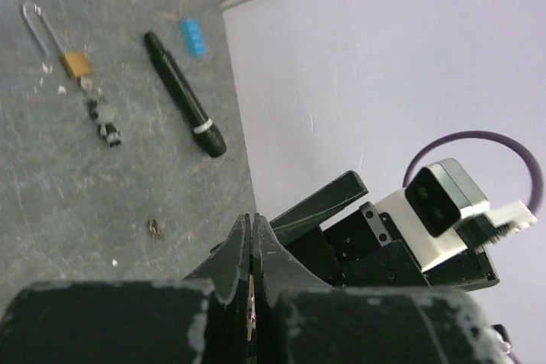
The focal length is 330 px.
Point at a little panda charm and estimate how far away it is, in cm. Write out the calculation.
Location: (101, 110)
Opposite edges: (100, 99), (108, 145)
Apparent size = sqrt((108 - 100)**2 + (145 - 99)**2) = 47 px
Physical size ~ 5.5 cm
Depth = focal length * physical size / apparent size = 330 * 5.5 / 47 = 38.6 cm
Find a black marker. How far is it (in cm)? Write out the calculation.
Location: (208, 136)
Opposite edges: (144, 36), (220, 156)
Apparent size = sqrt((220 - 144)**2 + (156 - 36)**2) = 142 px
Physical size ~ 22.8 cm
Depth = focal length * physical size / apparent size = 330 * 22.8 / 142 = 53.0 cm
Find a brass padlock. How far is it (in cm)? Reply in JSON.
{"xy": [73, 60], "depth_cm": 36.4}
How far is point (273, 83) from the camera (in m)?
0.836
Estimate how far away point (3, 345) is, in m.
0.030
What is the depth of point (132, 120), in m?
0.452
